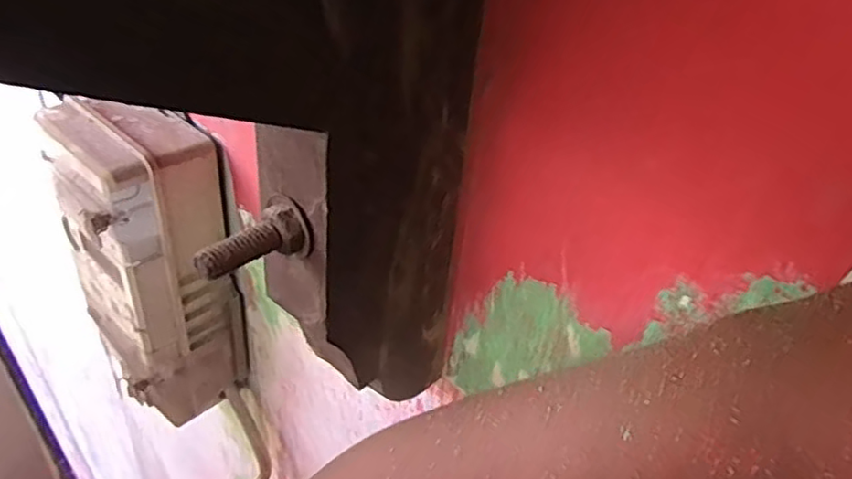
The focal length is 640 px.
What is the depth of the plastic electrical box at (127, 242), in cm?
57.6
